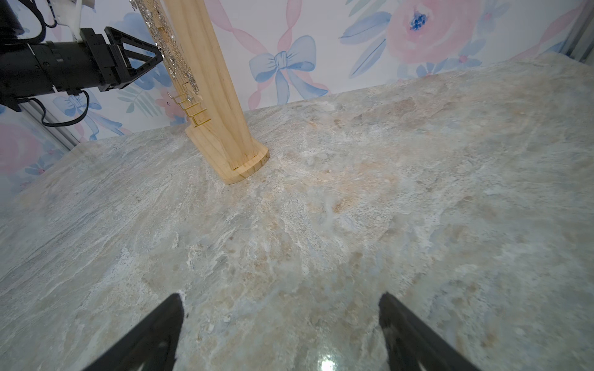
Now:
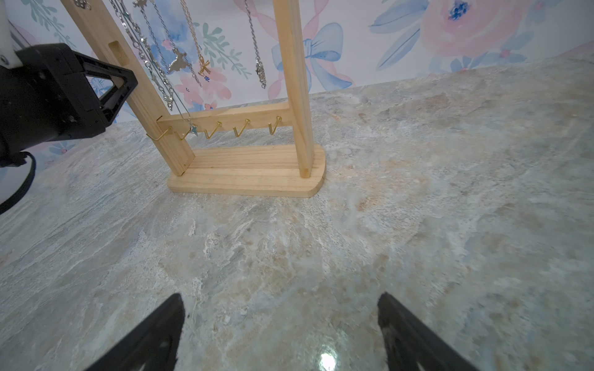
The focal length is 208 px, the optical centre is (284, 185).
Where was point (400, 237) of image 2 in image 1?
[373, 234]
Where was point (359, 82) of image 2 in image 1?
[334, 89]
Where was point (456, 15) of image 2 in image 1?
[416, 26]
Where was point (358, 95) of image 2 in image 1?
[333, 103]
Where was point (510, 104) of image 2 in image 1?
[468, 105]
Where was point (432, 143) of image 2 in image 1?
[401, 145]
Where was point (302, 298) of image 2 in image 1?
[282, 300]
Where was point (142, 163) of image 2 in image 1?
[123, 179]
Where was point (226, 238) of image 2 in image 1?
[209, 248]
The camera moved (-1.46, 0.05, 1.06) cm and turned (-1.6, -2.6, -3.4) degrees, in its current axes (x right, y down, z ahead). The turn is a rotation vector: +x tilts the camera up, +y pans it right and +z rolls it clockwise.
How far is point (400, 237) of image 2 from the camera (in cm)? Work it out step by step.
In image 1: (373, 234)
Lens distortion: small
With the camera's turn undone = (373, 234) rotated by (1.6, 2.6, 3.4) degrees = (381, 234)
Disparity in x = 381 − 400 = -19 px
Pixels from centre = 381 − 284 = 97 px
Depth = (focal length × move right − pixels from centre × move ahead) / disparity = (208 × (-1.46) − 97 × 1.06) / (-19) = (-303.68 − 102.82) / (-19) = -406.5 / (-19) = 21.4 cm
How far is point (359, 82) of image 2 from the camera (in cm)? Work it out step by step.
In image 1: (334, 89)
Lens distortion: small, but non-square pixels can throw off triangulation
Estimated depth ≈ 43.9 cm
